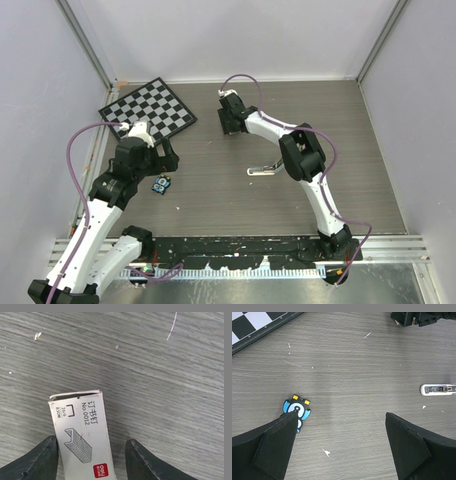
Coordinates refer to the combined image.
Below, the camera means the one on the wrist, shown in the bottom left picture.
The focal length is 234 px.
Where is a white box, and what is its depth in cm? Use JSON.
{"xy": [77, 418], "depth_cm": 13.2}
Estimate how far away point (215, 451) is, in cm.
15.5
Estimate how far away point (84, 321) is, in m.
0.14
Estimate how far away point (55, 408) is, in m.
0.13
